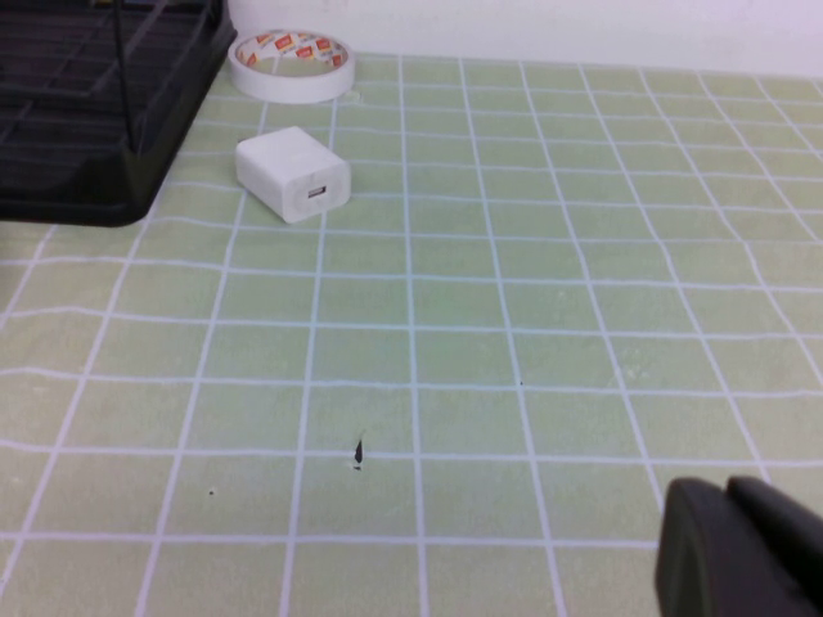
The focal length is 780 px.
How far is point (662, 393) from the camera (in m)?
0.366
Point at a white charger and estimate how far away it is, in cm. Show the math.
Pixel: (293, 174)
Opposite edges: (252, 138), (335, 208)
Span in pixels = sqrt((335 - 252)**2 + (208 - 138)**2) = 109 px
Physical span ~ 6.5 cm
Depth = focal length * physical span / span in pixels = 780 * 6.5 / 109 = 46.5 cm
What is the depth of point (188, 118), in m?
0.530
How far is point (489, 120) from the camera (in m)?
0.575
